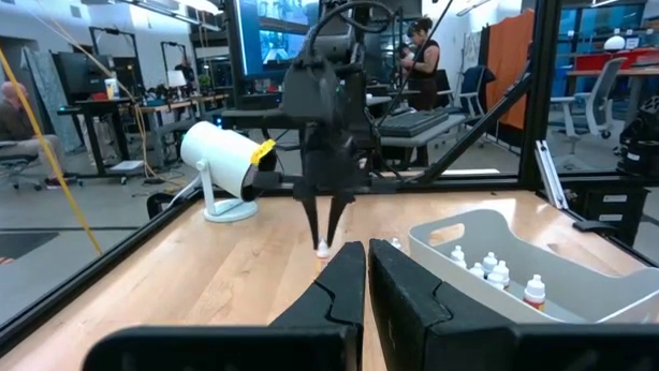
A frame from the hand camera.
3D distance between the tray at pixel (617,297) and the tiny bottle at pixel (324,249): 12.6 inches
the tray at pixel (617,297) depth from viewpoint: 11.9 inches
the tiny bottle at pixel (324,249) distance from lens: 19.2 inches
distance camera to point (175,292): 17.1 inches
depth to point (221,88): 161.4 inches
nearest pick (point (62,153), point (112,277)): Point (112,277)
